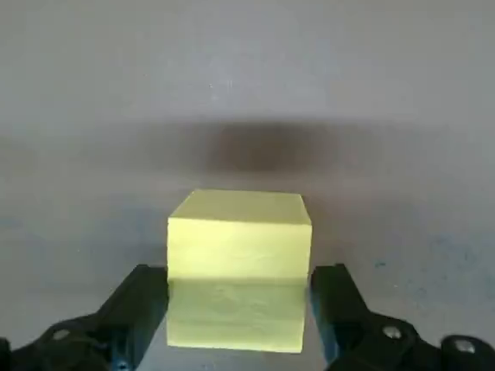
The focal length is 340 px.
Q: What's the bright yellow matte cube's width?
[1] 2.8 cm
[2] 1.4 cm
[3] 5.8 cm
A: [3] 5.8 cm
